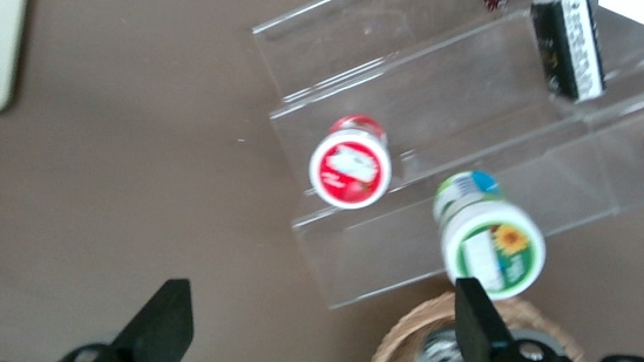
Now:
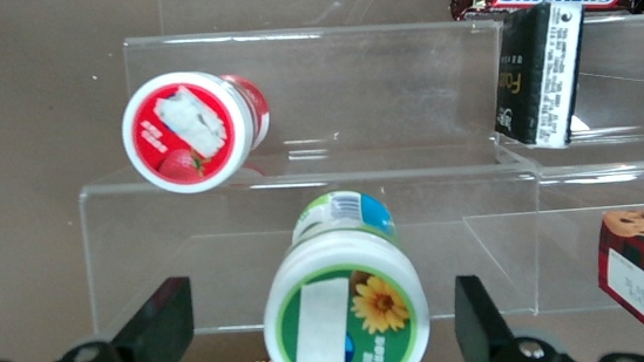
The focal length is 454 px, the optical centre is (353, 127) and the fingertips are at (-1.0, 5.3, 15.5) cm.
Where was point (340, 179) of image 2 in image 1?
[453, 166]
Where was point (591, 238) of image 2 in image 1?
[642, 151]
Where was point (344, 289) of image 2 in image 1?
[486, 237]
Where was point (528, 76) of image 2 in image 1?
[560, 54]
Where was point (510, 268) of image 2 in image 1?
[589, 188]
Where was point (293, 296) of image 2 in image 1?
[460, 250]
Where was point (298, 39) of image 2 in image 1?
[385, 73]
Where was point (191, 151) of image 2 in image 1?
[358, 181]
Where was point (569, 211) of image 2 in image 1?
[621, 135]
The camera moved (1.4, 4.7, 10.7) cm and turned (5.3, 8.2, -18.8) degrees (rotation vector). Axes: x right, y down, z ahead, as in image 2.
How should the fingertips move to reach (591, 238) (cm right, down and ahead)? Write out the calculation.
Match in image 1: (642, 151)
Lens distortion: small
With the camera's turn undone = (642, 151) rotated by (-5.3, -8.2, 18.8) degrees = (535, 266)
Shift in x = 535 − 591 = -56 px
Pixels from centre = 535 − 353 = 182 px
Depth = (focal length × move right − pixels from centre × move ahead) ÷ shift = (454 × 1.4 − 182 × 10.7) ÷ (-56) = (635.6 − 1947.4) ÷ (-56) = -1311.8 ÷ (-56) = 23.4 cm
Right of the camera ≈ 12.4 cm
Down from the camera ≈ 5.8 cm
From the fingertips = (right, down, depth) − fingertips = (12.4, 5.8, 23.4) − (-1.0, 5.3, 15.5) = (13.4, 0.5, 7.9) cm
If I closed now, would that point be between the fingertips? no
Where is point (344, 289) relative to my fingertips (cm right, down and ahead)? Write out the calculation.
Match in image 1: (486, 237)
Lens distortion: small
With the camera's turn undone = (486, 237) rotated by (-5.3, -8.2, 18.8) degrees = (373, 306)
Shift in x = 373 − 344 = 29 px
Pixels from centre = 373 − 353 = 20 px
Depth = (focal length × move right − pixels from centre × move ahead) ÷ shift = (454 × 1.4 − 20 × 10.7) ÷ 29 = (635.6 − 214) ÷ 29 = 421.6 ÷ 29 = 14.5 cm
Right of the camera = (x − centre x) × depth ÷ focal length = (344 − 353) × 14.5 ÷ 454 = -0.3 cm
Down from the camera = (y − centre y) × depth ÷ focal length = (289 − 127) × 14.5 ÷ 454 = 5.2 cm
From the fingertips = (right, down, depth) − fingertips = (-0.3, 5.2, 14.5) − (-1.0, 5.3, 15.5) = (0.7, -0.1, -1.0) cm
If I closed now, would that point be between the fingertips? yes
